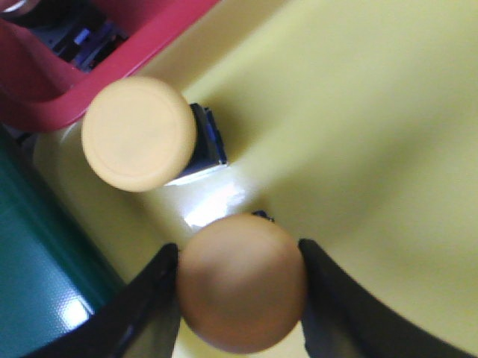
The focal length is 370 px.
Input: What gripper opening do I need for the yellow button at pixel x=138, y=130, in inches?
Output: 1.5 inches wide.
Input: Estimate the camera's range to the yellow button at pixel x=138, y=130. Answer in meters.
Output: It's roughly 0.121 meters from the lens.
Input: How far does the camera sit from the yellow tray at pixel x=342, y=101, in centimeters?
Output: About 19.1 centimeters from the camera.
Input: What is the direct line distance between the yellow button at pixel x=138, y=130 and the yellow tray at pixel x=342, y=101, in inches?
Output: ~4.5 inches
